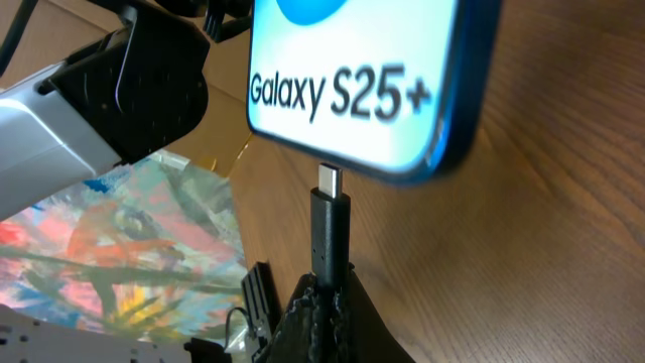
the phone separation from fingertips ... 68 mm
